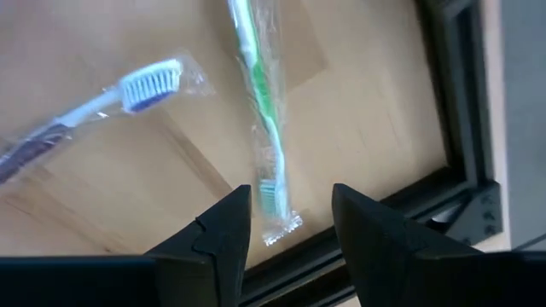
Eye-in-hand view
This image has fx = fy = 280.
(1) What's the range from the camera to the spot at [302, 200], in centimeters? Roughly is fine. Number only.
Solution: 20
(2) What's the depth to the spot at [457, 182], in centimeters? Roughly is fine. Number only.
Solution: 19
(3) How far into the scene is the spot at [264, 148], counting from the camera, in centimeters? Roughly is fine. Number only.
Solution: 17
(4) The spot at [353, 111] is it farther from camera than the spot at [118, 54]? True or false?
Solution: True
(5) the depth at the spot at [167, 277], in centimeters? Roughly is fine. Number only.
Solution: 4
(6) What's the depth of the spot at [447, 149] in this frame, in centimeters? Roughly is fine. Number only.
Solution: 19
(7) Estimate the true distance between the spot at [457, 182] and the spot at [302, 200]. Give it in centimeters. Roughly is fine. Number only.
Solution: 11
(8) In three-dimensional space, how far apart are the spot at [118, 54] and the spot at [353, 111], in centimeters? Roughly is fine. Number only.
Solution: 13
